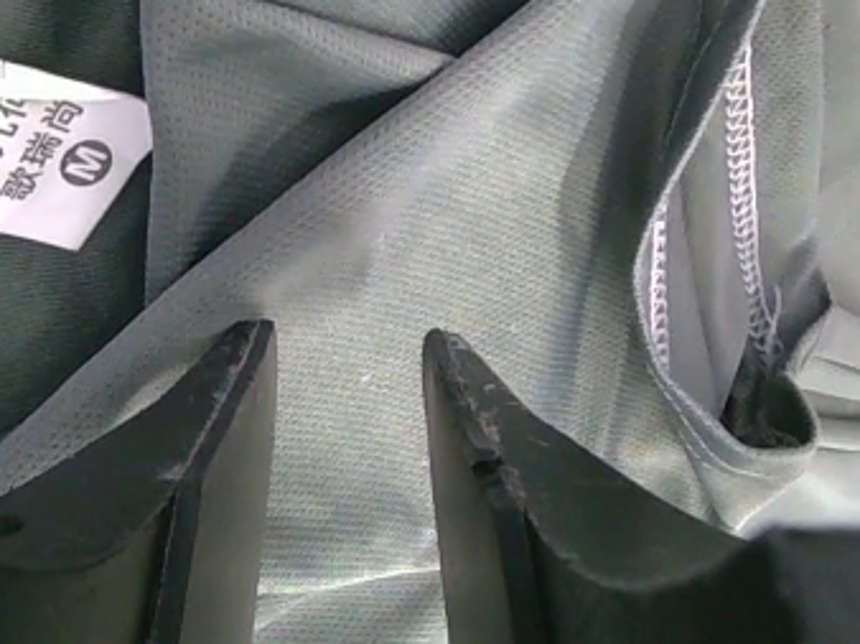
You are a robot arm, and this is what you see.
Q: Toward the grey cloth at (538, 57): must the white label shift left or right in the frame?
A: right
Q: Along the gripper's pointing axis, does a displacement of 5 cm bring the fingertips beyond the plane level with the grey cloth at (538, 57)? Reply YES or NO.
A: YES
